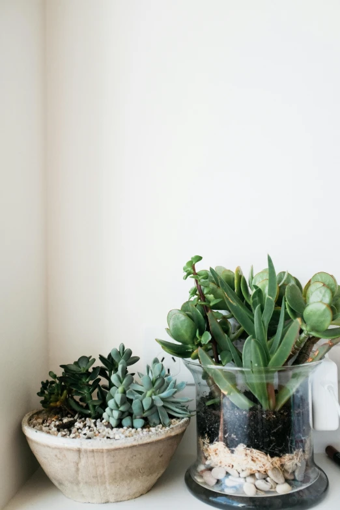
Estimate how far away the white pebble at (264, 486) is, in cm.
59.0
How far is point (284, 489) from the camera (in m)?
0.59
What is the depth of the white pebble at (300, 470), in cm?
61.5
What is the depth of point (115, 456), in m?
0.61
